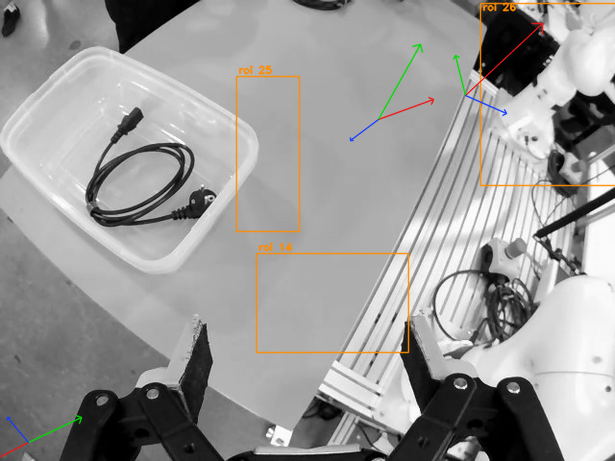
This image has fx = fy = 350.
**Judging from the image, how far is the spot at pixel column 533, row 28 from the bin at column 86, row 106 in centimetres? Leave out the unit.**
192.3

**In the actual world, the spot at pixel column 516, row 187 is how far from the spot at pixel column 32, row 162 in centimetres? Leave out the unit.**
109.6

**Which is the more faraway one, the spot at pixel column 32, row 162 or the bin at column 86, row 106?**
bin at column 86, row 106

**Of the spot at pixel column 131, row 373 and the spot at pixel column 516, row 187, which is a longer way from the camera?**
spot at pixel column 131, row 373

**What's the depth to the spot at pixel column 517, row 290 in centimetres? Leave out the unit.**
73.7

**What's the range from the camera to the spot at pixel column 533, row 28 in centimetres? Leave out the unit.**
126.6

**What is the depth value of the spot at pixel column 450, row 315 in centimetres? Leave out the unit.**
67.5

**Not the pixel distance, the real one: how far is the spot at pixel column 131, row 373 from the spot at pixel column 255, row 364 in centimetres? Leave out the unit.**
99.5

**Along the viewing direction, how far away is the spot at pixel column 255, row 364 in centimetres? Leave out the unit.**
42.6

